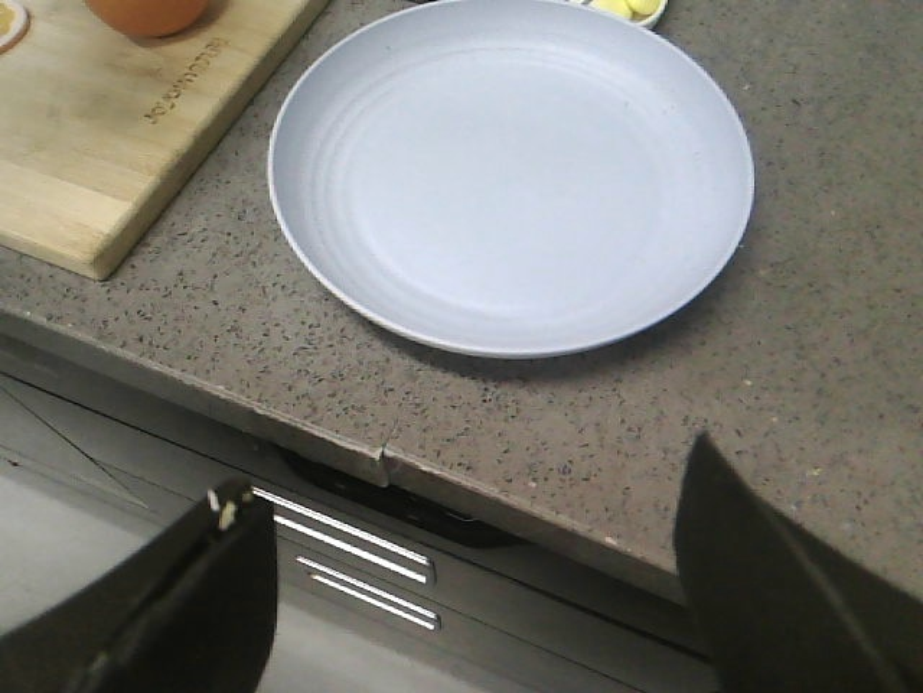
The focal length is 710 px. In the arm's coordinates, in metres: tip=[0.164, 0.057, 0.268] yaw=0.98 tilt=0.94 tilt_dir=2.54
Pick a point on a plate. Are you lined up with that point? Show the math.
Plate: pixel (514, 179)
Going straight down, the gripper lands at: (474, 675)
Gap right in the image ≈ 0.026 m
Gap up in the image ≈ 0.225 m
Image right, in the arm's axes = (cos(yaw), sin(yaw)) = (cos(0.98), sin(0.98)) = (0.557, 0.830)
Image up, in the arm's axes = (-sin(yaw), cos(yaw)) = (-0.830, 0.557)
Move = gap right · image right + gap up · image up = 0.026 · (0.557, 0.830) + 0.225 · (-0.830, 0.557) = (-0.172, 0.147) m
Target = tip + move = (0.164, 0.057) + (-0.172, 0.147) = (-0.008, 0.204) m
Length of the move = √((-0.172)² + 0.147²) = 0.226 m
Lined up (within 0.02 m)? 0.226 ≥ 0.02, so no
